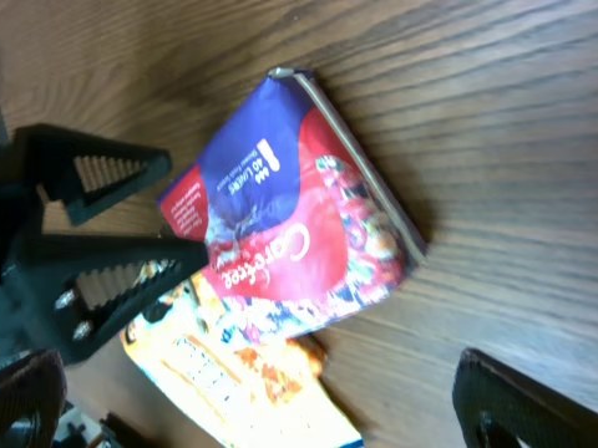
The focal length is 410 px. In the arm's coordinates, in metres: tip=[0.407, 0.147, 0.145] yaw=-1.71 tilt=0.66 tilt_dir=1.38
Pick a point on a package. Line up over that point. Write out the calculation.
Package: pixel (280, 197)
Where the gripper would land: (443, 198)
Error right in the picture ≈ -0.062 m
Error up in the picture ≈ 0.002 m
Picture right, in the arm's axes = (cos(yaw), sin(yaw)) = (cos(-1.71), sin(-1.71)) = (-0.139, -0.990)
Picture up, in the arm's axes = (-sin(yaw), cos(yaw)) = (0.990, -0.139)
Move = error right × picture right + error up × picture up = -0.062 × (-0.139, -0.990) + 0.002 × (0.990, -0.139) = (0.011, 0.061) m
New position = tip + move = (0.407, 0.147) + (0.011, 0.061) = (0.418, 0.208) m
Distance to move = √(0.011² + 0.061²) = 0.062 m
Lined up before moving (within 0.02 m)? 0.062 ≥ 0.02, so no
